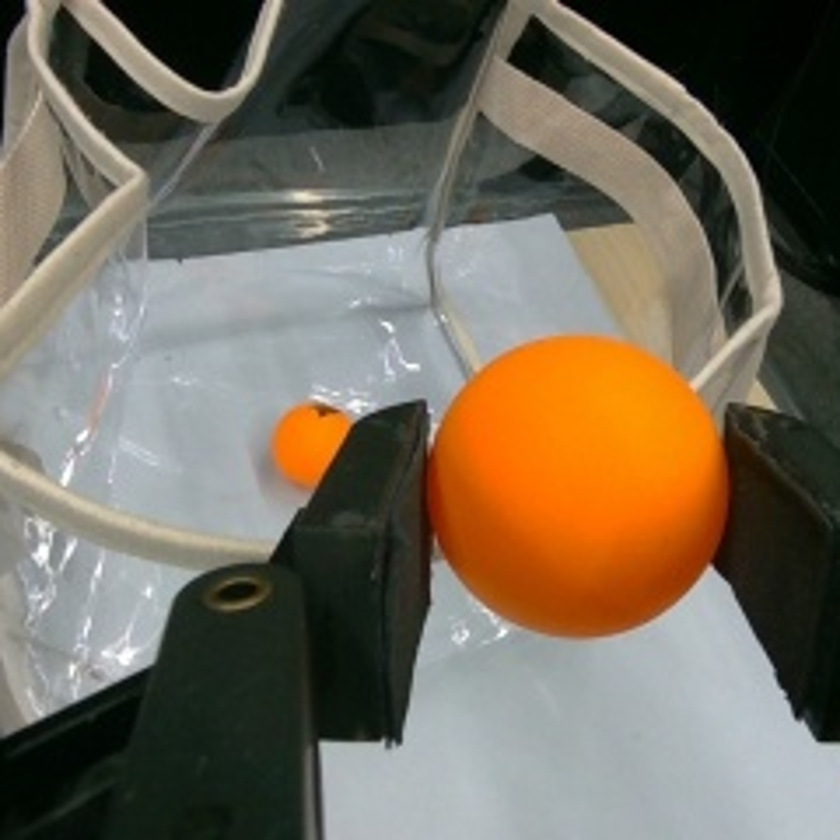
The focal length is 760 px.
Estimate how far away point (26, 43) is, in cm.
23.6
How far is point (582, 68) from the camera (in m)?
0.293
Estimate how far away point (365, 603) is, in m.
0.067
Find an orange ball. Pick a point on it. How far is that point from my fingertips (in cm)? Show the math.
Where the fingertips would meet: pixel (573, 463), depth ≈ 11.2 cm
Orange ball: pixel (309, 432), depth ≈ 35.5 cm
Ahead = object depth - fingertip depth = 35.5 - 11.2 = 24.3 cm
Right of the fingertips ≈ -10.4 cm
Down from the fingertips ≈ 0.0 cm
Total distance = sqrt(ahead^2 + right^2 + down^2) = sqrt(24.3^2 + (-10.4)^2 + 0.0^2) = 26.4 cm
